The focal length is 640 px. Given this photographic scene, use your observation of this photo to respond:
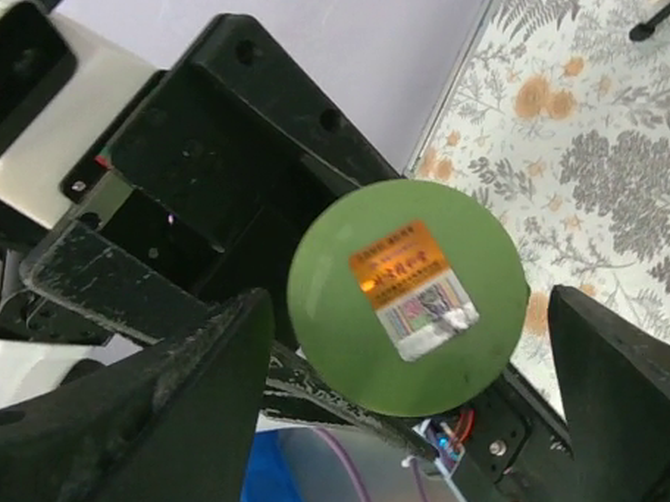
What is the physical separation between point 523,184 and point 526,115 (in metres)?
0.073

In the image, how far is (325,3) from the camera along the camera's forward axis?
0.714 m

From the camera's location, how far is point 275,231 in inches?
8.91

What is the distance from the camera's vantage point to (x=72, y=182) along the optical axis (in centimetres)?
19.9

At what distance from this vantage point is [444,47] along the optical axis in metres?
0.789

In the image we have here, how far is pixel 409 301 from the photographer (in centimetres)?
13.0

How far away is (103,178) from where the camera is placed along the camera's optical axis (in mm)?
201

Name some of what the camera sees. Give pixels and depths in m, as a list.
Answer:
- cap [406,297]: 0.130 m

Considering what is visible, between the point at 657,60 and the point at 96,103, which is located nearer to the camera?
the point at 96,103

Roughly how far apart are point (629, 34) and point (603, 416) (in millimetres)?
533

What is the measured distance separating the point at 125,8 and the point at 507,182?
0.421 m

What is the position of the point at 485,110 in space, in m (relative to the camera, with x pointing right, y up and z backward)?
(0.168, 0.156, -0.687)

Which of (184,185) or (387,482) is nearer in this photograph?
(184,185)

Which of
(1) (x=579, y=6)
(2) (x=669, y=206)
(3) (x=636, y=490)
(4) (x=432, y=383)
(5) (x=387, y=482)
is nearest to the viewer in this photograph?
(3) (x=636, y=490)

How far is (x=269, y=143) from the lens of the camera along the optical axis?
21.5cm

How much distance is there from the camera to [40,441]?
68 millimetres

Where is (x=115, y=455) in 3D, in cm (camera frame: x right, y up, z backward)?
(-2.5, -2.3, -7.7)

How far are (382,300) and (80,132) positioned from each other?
117mm
